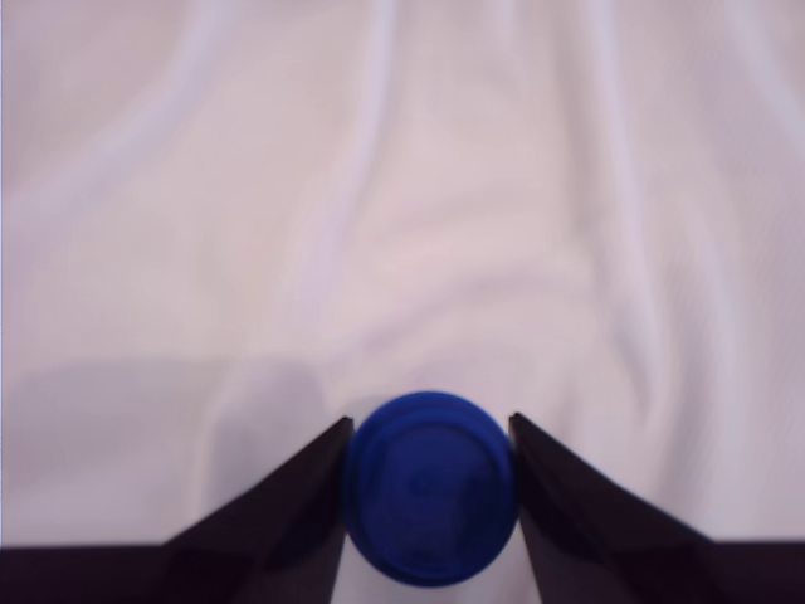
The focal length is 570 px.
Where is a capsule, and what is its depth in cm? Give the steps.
Position in the image: (430, 487)
Edges: (342, 489), (516, 489)
Size in pixels = 516 - 342 = 174 px
True size ≈ 3.2 cm
Depth = focal length · true size / size in pixels = 570 · 3.2 / 174 = 10.5 cm
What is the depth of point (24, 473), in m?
0.17
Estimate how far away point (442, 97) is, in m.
0.19
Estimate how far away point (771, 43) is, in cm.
20.2
